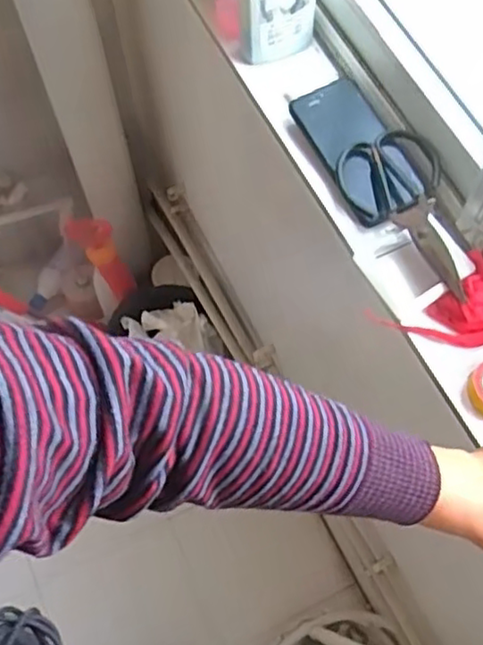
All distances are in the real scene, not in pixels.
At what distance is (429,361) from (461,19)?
0.568 meters

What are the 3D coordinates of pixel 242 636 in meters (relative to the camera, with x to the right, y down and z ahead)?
(0.002, 0.675, 1.360)

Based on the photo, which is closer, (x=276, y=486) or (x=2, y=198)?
(x=276, y=486)

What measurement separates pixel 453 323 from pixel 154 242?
1.384 m

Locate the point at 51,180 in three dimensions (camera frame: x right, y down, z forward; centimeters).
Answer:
(-42.7, -31.8, 151.6)

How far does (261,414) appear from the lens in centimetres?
35.2

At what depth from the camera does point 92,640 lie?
1.376 metres

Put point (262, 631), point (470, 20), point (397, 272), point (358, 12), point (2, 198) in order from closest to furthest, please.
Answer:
point (397, 272)
point (358, 12)
point (470, 20)
point (262, 631)
point (2, 198)

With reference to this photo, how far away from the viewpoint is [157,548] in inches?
56.94

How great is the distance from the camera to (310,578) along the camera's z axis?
138.8 cm

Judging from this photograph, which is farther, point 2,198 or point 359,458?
point 2,198

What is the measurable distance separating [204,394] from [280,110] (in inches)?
19.91

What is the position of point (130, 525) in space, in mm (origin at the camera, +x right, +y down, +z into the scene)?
(-249, 458, 1450)

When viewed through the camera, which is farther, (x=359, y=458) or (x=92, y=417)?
(x=359, y=458)

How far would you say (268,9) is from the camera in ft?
2.382

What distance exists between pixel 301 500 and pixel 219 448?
0.239 ft

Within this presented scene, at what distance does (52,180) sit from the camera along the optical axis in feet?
4.977

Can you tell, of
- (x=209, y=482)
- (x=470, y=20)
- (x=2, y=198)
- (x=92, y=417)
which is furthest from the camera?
(x=2, y=198)

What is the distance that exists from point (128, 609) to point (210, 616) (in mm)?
182

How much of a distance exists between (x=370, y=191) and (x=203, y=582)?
104.6 centimetres

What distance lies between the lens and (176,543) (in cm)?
144.5

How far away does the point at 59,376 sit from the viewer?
0.284 metres

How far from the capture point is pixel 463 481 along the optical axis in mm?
425
